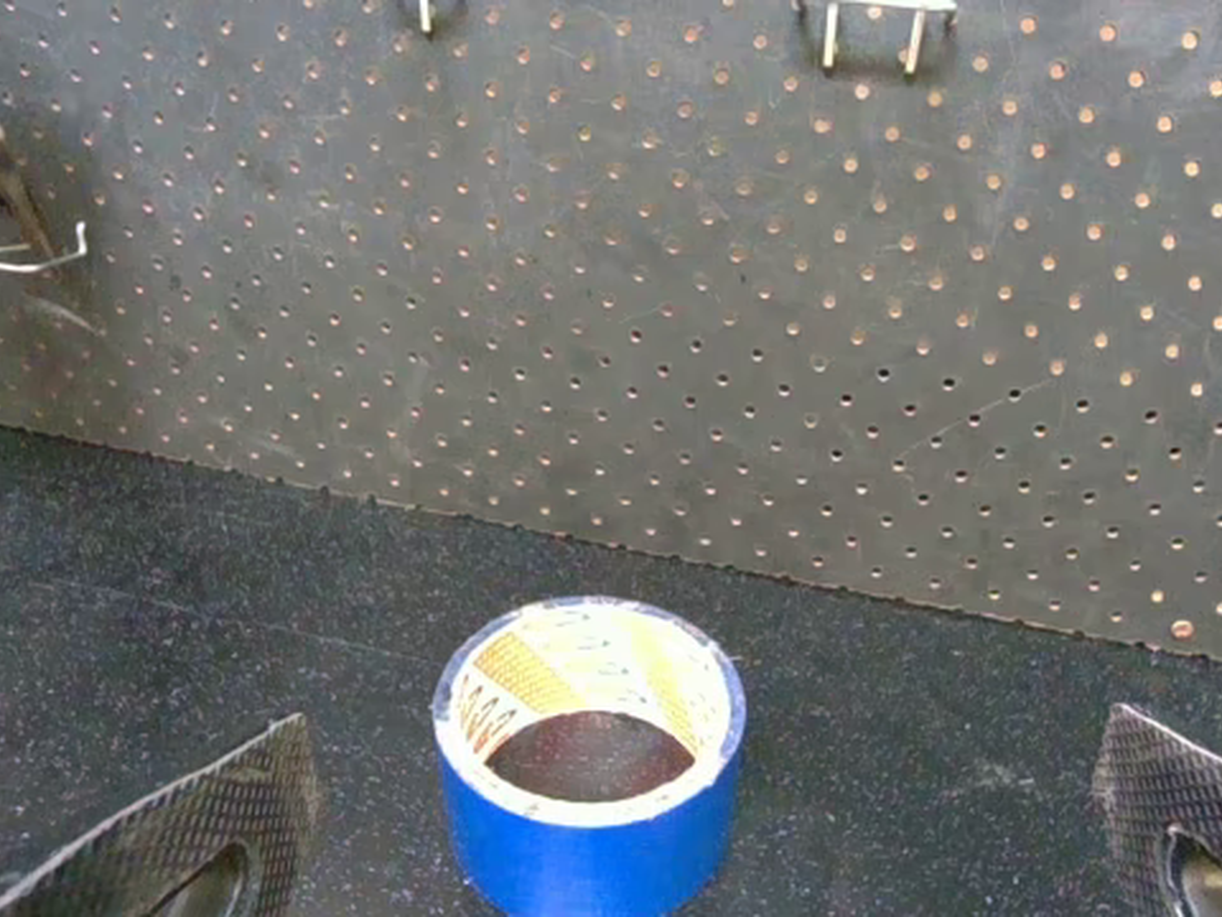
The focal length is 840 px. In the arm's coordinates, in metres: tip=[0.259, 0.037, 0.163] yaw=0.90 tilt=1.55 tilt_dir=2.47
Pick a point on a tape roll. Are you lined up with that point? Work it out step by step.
Tape roll: pixel (574, 852)
Where the gripper would land if it went straight down: below the picture
Error right in the picture ≈ -0.026 m
Error up in the picture ≈ 0.063 m
Picture right, in the arm's axes = (cos(yaw), sin(yaw)) = (cos(0.90), sin(0.90)) = (0.622, 0.783)
Picture up, in the arm's axes = (-sin(yaw), cos(yaw)) = (-0.783, 0.622)
Move = error right × picture right + error up × picture up = -0.026 × (0.622, 0.783) + 0.063 × (-0.783, 0.622) = (-0.066, 0.019) m
Goal = tip + move = (0.259, 0.037) + (-0.066, 0.019) = (0.193, 0.056) m
Length of the move = √((-0.066)² + 0.019²) = 0.069 m
Lined up (within 0.02 m)? 0.069 ≥ 0.02, so no
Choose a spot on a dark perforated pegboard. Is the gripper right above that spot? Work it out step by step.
Dark perforated pegboard: pixel (1022, 334)
Where the gripper would land if it went straight down: below the picture
Error right in the picture ≈ 0.117 m
Error up in the picture ≈ 0.229 m
Picture right, in the arm's axes = (cos(yaw), sin(yaw)) = (cos(0.90), sin(0.90)) = (0.622, 0.783)
Picture up, in the arm's axes = (-sin(yaw), cos(yaw)) = (-0.783, 0.622)
Move = error right × picture right + error up × picture up = 0.117 × (0.622, 0.783) + 0.229 × (-0.783, 0.622) = (-0.107, 0.234) m
Goal = tip + move = (0.259, 0.037) + (-0.107, 0.234) = (0.152, 0.271) m
Length of the move = √((-0.107)² + 0.234²) = 0.257 m
Lined up (within 0.02 m)? 0.257 ≥ 0.02, so no
